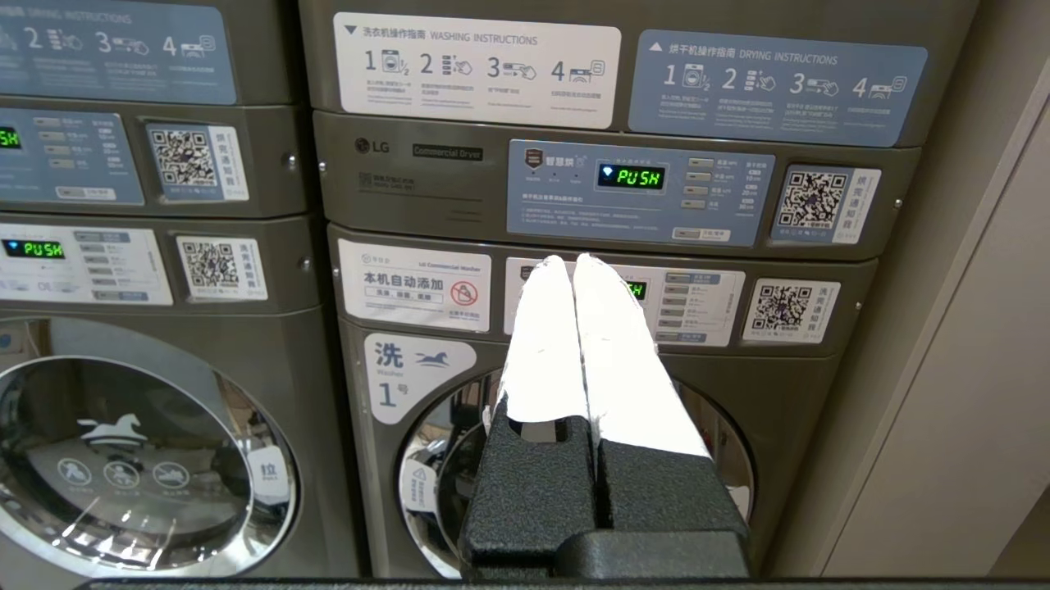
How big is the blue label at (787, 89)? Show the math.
Actual size ≈ 28.5 cm
Edges: (633, 80), (912, 98)
Size in the image = √((912 - 633)² + (98 - 80)²) = 280 px
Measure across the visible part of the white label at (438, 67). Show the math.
Actual size ≈ 28.2 cm
Edges: (337, 62), (616, 78)
Size in the image = √((616 - 337)² + (78 - 62)²) = 279 px
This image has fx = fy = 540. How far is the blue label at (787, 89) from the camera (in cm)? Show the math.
Distance from the camera = focal length × actual size / size in the image = 540 × 28.5 / 280 = 55.0 cm
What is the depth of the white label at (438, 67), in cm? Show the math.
Distance from the camera = focal length × actual size / size in the image = 540 × 28.2 / 279 = 54.6 cm
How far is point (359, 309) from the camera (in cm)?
68.2
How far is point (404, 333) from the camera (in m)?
0.688
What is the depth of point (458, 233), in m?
0.615
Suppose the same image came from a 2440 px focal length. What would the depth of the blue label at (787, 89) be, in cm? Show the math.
Distance from the camera = focal length × actual size / size in the image = 2440 × 28.5 / 280 = 248.4 cm
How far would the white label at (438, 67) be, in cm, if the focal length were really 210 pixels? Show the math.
Distance from the camera = focal length × actual size / size in the image = 210 × 28.2 / 279 = 21.2 cm
